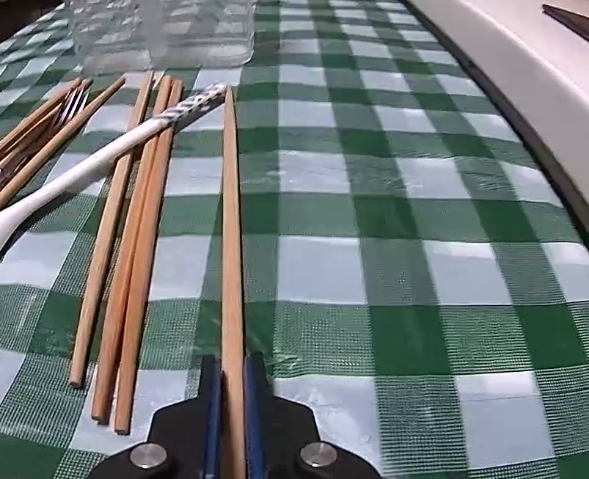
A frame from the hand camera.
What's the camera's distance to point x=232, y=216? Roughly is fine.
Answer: 179 mm.
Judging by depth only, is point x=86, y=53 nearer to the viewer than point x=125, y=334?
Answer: No.
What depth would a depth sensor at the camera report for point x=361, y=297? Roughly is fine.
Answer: 154 mm.
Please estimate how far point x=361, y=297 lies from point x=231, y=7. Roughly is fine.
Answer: 238 mm.
